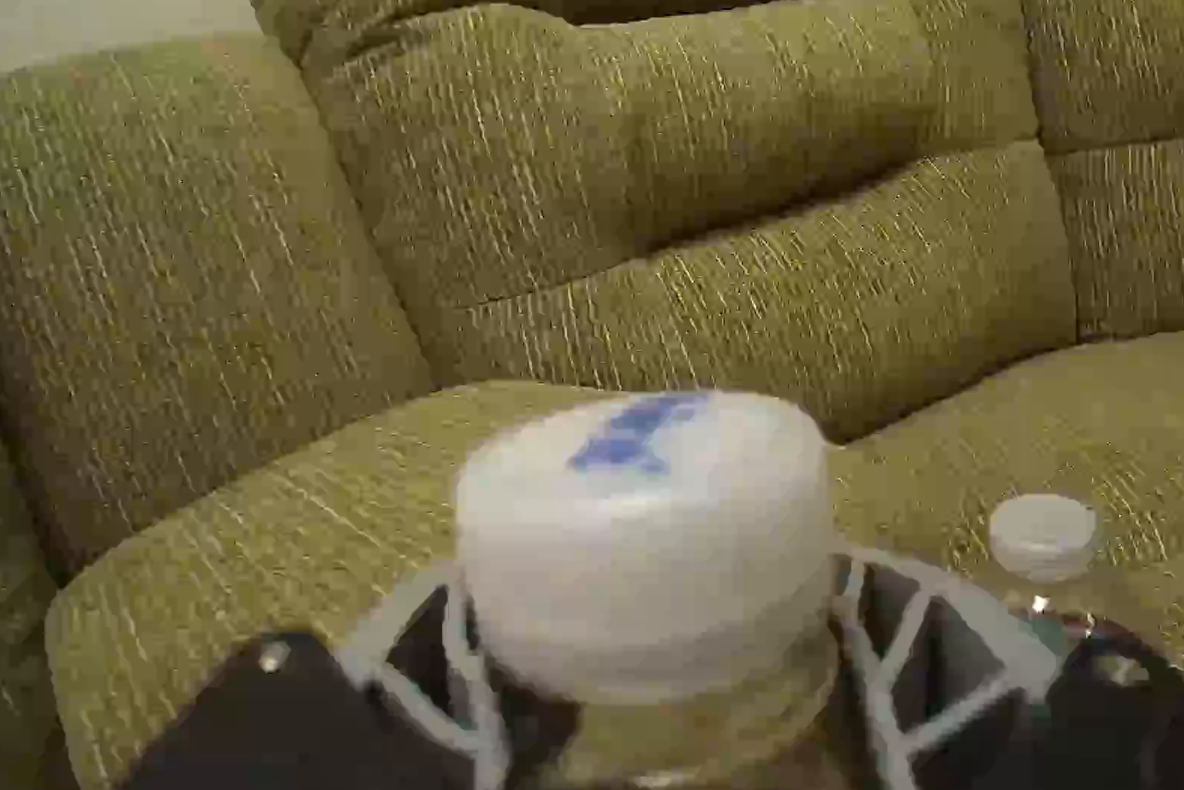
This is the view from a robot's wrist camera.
Check whether the width of the white cap near (1038, 535) is under 5 cm.
A. No
B. Yes
Answer: B.
depth of the white cap near (1038, 535)
A. 11.5 cm
B. 18.1 cm
Answer: B.
